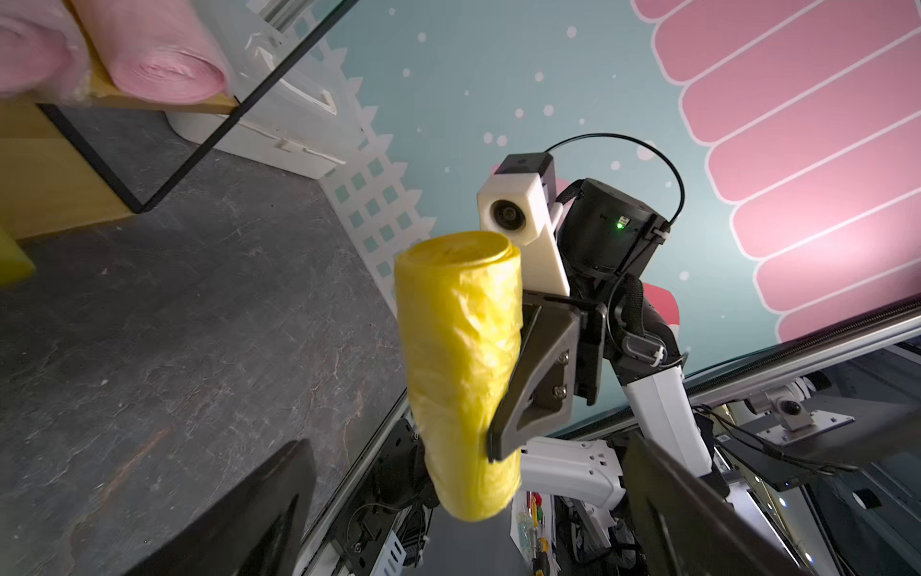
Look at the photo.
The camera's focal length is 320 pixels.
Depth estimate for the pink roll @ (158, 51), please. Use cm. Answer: about 18 cm
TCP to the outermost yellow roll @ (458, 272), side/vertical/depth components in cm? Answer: left: 0 cm; up: 4 cm; forward: 4 cm
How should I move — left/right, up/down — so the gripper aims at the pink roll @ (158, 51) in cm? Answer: left: 17 cm; up: 11 cm
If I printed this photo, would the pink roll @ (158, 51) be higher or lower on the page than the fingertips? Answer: higher
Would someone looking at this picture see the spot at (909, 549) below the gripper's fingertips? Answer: yes
